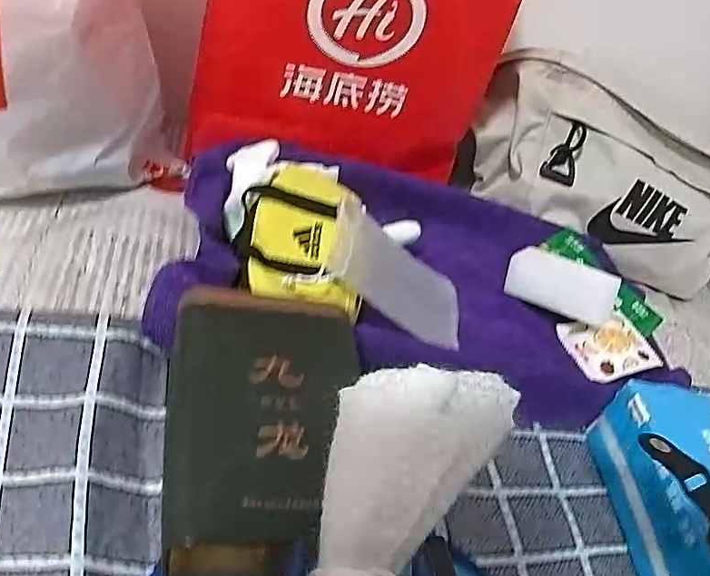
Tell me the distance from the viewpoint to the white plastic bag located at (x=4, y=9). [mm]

239 mm

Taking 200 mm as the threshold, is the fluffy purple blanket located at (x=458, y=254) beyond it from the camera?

Yes

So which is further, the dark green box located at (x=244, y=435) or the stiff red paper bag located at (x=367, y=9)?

The stiff red paper bag

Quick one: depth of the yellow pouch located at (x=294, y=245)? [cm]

32.4 cm

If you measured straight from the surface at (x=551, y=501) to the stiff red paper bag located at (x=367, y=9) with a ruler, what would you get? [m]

0.353 m

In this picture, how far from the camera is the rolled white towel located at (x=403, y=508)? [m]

0.109 m

